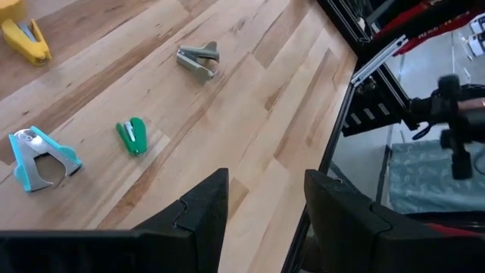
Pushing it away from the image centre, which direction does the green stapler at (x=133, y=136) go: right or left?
Left
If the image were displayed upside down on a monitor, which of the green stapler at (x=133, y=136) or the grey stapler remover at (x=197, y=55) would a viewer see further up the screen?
The green stapler
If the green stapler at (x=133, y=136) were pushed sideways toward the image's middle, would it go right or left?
Right
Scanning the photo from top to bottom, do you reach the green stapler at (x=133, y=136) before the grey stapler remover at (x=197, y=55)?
No
